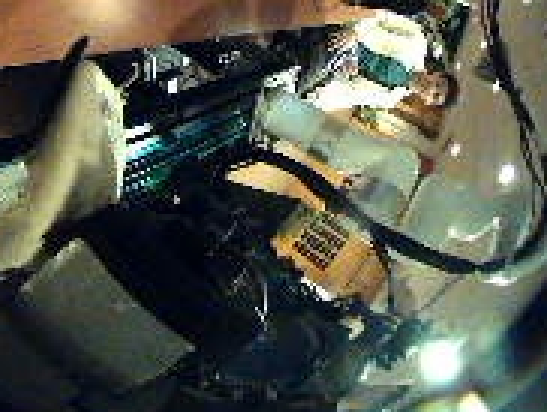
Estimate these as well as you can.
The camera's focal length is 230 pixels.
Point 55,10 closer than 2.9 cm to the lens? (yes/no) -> No.
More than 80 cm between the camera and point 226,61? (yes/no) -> No.
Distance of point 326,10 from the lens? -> 29.7 cm.
